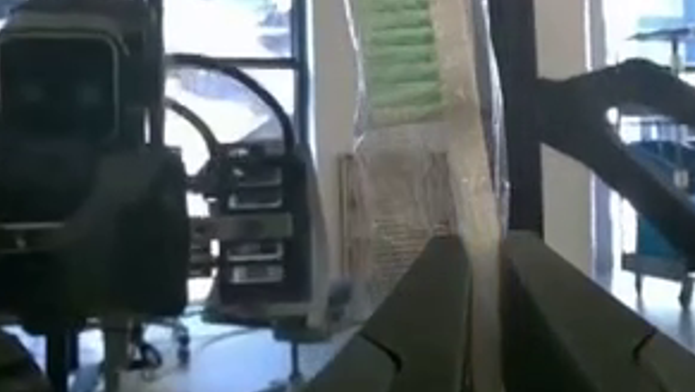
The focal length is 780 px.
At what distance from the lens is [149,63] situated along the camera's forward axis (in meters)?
0.32

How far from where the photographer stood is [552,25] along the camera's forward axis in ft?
14.63

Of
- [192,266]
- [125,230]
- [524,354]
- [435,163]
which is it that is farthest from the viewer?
[192,266]

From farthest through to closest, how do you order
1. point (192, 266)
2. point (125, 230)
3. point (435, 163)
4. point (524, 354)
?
point (192, 266), point (125, 230), point (435, 163), point (524, 354)

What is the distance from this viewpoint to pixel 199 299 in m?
0.30

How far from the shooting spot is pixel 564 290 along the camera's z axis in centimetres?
8.5

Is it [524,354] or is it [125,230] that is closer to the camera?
[524,354]

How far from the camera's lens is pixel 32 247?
0.28 metres

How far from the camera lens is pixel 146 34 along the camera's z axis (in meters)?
0.32

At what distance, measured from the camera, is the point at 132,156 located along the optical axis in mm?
284

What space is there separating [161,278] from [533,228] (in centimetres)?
33.1

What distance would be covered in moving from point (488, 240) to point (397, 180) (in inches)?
0.65

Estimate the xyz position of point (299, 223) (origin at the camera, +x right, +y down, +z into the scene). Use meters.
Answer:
(-0.018, 0.010, 0.309)

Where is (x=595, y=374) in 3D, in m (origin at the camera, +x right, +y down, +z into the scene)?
(0.021, 0.015, 0.067)

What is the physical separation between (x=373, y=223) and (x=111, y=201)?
0.18 m

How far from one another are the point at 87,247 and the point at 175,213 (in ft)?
0.10

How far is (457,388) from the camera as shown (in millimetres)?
65

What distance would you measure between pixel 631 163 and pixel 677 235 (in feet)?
0.24

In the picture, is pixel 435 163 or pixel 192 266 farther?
pixel 192 266

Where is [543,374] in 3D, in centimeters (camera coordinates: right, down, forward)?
(1.9, 1.7, 7.7)

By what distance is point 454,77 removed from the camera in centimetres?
10.3

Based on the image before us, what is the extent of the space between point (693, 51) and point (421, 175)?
217.81 inches
